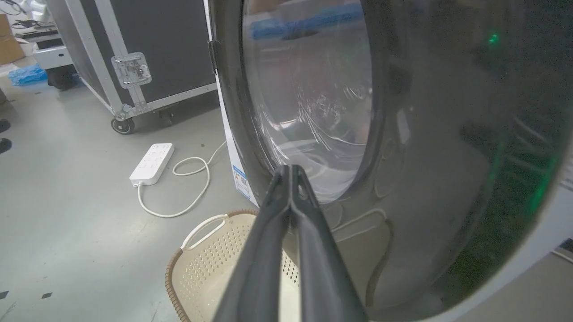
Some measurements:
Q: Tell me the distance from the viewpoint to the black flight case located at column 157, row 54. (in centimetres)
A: It's about 93 centimetres away.
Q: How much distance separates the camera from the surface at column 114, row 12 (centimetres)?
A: Close to 76 centimetres.
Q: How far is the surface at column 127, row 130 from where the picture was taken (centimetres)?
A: Roughly 110 centimetres from the viewpoint.
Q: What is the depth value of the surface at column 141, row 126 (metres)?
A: Depth: 1.19 metres.
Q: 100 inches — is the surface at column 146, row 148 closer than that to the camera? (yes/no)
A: Yes
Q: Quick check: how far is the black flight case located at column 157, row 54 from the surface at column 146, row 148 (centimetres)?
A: I get 43 centimetres.
